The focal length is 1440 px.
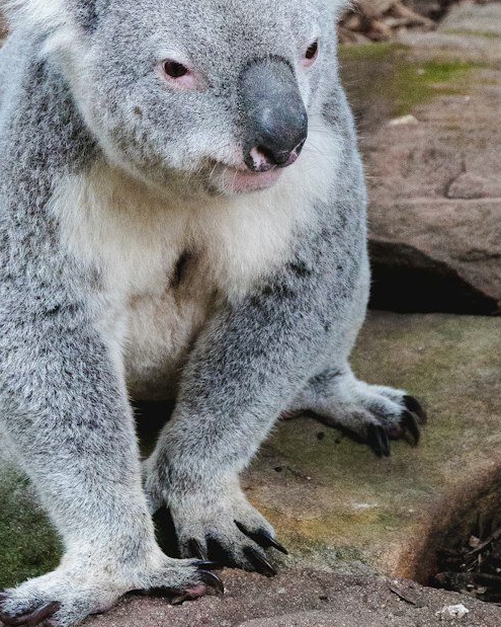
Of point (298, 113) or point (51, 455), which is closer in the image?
point (298, 113)

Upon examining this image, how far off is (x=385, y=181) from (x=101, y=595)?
7.26ft

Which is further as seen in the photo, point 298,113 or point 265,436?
point 265,436

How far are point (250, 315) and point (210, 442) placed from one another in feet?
1.15

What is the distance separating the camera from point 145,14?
326cm

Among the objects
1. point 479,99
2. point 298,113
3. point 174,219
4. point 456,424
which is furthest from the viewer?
point 479,99

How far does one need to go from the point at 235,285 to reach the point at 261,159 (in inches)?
30.7

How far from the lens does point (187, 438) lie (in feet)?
12.7

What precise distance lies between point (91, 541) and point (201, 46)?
1.27m

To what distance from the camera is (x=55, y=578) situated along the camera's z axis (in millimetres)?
3586

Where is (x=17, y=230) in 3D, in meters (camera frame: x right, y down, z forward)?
(-0.60, -0.21, 3.67)

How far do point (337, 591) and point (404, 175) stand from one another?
79.8 inches

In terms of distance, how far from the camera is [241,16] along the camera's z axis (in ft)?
10.4

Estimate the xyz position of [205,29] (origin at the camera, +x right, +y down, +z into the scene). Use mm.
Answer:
(-98, -629, 3163)

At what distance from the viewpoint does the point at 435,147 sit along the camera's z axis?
537 cm

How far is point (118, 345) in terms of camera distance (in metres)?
3.76

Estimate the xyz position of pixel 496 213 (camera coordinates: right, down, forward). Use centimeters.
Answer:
(86, -35, 507)

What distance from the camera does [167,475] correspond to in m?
3.88

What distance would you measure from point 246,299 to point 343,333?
1.44 feet

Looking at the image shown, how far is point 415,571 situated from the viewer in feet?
12.8

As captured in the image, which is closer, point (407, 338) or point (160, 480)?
point (160, 480)

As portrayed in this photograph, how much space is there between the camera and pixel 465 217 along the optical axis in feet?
16.6

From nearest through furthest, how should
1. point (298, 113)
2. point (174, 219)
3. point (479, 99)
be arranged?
point (298, 113) → point (174, 219) → point (479, 99)
